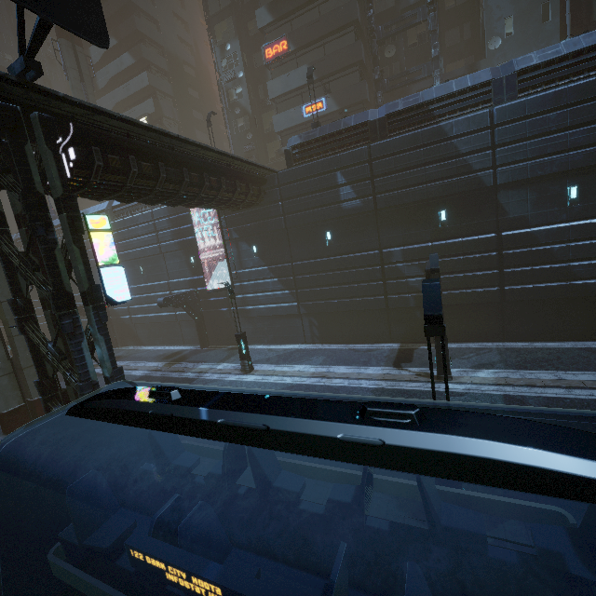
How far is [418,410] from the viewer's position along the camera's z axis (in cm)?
245

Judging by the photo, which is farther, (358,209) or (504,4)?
(504,4)

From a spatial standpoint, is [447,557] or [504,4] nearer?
[447,557]

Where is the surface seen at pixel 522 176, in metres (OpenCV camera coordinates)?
(10.88, -5.88, 14.42)

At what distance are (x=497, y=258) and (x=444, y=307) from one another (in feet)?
12.1

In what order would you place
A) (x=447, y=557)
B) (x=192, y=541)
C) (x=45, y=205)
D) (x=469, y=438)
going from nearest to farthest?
1. (x=469, y=438)
2. (x=192, y=541)
3. (x=447, y=557)
4. (x=45, y=205)

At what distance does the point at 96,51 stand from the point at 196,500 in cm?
5436

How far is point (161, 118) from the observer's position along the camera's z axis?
38.0m

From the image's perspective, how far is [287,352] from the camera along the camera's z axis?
67.2 ft

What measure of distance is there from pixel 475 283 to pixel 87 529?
1789 cm

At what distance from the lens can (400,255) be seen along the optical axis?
17469 millimetres

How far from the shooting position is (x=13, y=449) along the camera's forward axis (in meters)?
4.22

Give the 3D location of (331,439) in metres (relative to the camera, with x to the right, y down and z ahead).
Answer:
(0.29, 1.21, 2.55)

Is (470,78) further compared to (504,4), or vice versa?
(504,4)

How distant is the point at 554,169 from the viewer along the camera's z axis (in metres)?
13.9

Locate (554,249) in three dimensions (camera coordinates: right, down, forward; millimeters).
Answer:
(12490, -2380, 14508)

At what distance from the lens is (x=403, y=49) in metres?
25.8

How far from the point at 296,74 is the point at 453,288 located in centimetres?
2383

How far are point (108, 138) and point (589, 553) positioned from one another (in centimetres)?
1425

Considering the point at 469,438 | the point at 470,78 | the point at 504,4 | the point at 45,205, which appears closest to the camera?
the point at 469,438

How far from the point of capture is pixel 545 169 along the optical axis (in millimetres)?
14031

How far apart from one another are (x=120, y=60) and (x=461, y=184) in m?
44.3

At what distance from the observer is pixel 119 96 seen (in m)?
38.4
